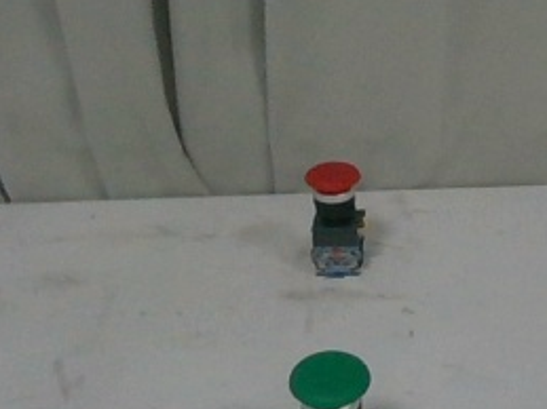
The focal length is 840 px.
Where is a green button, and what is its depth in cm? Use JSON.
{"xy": [330, 378], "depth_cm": 39.2}
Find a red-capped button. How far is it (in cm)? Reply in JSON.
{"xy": [330, 178], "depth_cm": 57.5}
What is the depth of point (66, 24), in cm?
60.4
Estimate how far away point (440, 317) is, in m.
0.558
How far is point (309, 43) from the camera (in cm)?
61.7
